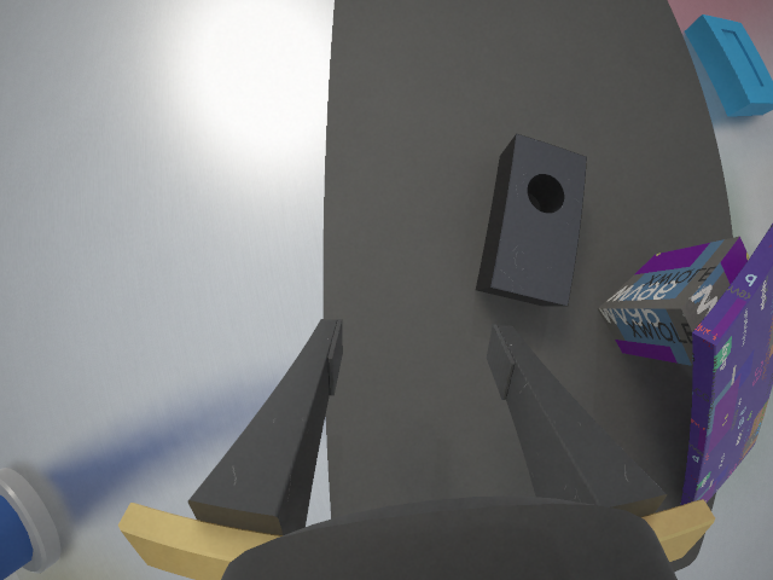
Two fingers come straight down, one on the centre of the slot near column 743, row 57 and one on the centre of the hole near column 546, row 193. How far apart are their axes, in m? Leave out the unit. 0.246
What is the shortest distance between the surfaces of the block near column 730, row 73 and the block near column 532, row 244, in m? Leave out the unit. 0.180
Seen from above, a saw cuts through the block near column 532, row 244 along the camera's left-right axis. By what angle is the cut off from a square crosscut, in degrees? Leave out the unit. 15
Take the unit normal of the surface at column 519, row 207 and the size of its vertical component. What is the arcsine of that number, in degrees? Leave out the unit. 90
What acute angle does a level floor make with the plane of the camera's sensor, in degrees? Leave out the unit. 3
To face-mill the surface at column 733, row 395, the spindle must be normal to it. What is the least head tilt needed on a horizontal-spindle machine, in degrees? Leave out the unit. 63
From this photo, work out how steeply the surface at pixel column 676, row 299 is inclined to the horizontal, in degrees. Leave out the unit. 90
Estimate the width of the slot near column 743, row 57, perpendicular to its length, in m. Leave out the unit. 0.023
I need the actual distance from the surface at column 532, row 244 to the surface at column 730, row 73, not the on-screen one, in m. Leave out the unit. 0.237
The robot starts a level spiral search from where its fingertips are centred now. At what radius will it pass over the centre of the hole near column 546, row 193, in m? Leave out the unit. 0.085
